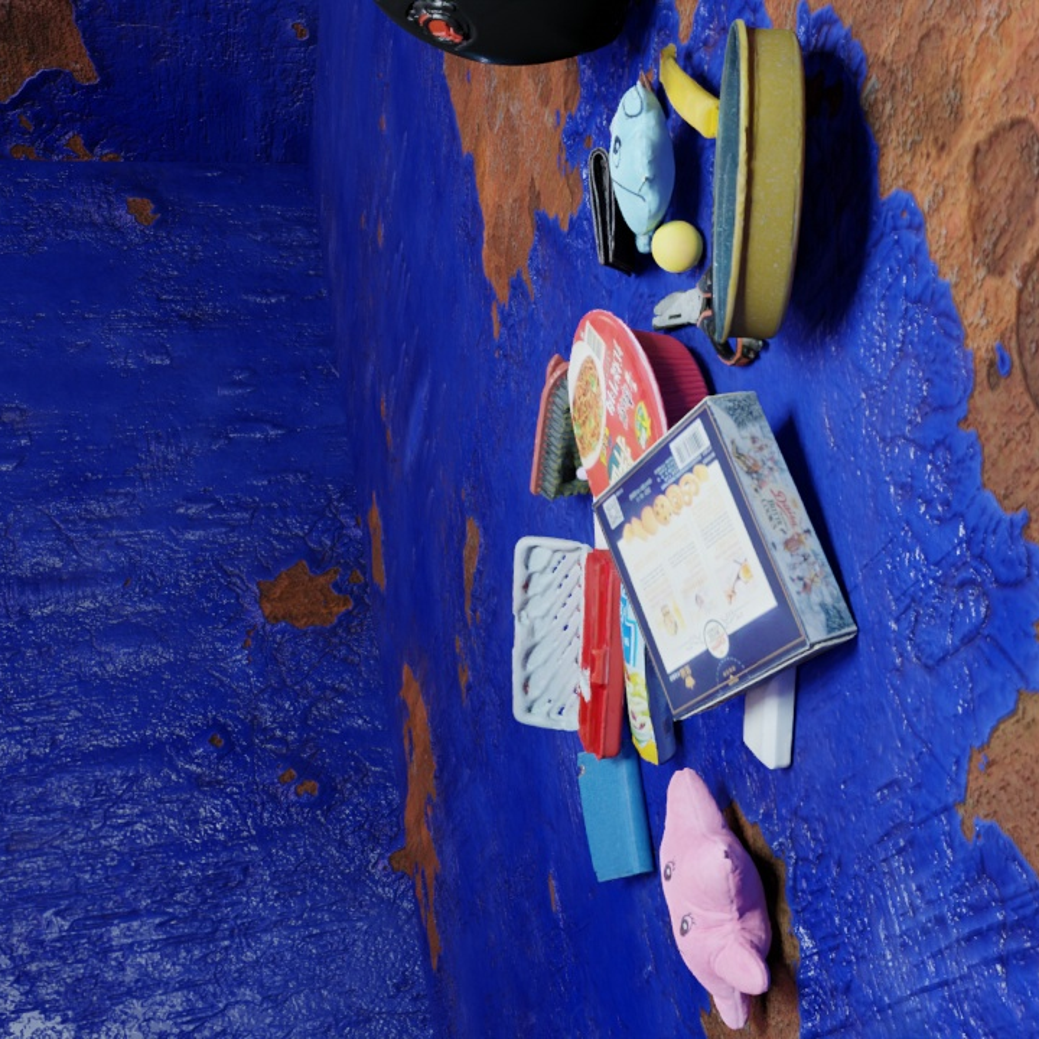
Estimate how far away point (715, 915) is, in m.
0.995
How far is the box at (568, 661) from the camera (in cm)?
129.3
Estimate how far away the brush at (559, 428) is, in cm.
135.3
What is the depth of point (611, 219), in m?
1.126
